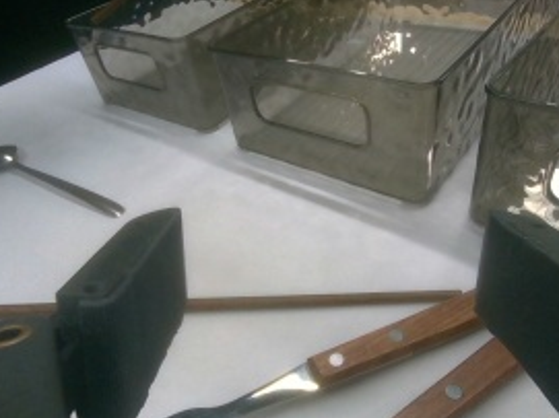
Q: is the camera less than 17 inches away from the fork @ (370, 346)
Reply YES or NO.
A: YES.
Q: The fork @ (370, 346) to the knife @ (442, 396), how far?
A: Approx. 1.3 inches.
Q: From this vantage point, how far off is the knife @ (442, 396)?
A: Approx. 6.4 inches.
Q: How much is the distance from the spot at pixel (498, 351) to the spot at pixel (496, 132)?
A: Approx. 3.7 inches.
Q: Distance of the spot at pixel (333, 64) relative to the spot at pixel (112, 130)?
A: Approx. 7.9 inches.
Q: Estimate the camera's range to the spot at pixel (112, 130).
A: Approx. 15.2 inches.
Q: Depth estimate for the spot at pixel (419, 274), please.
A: Approx. 8.6 inches.
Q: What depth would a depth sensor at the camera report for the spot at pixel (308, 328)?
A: Approx. 8.2 inches.
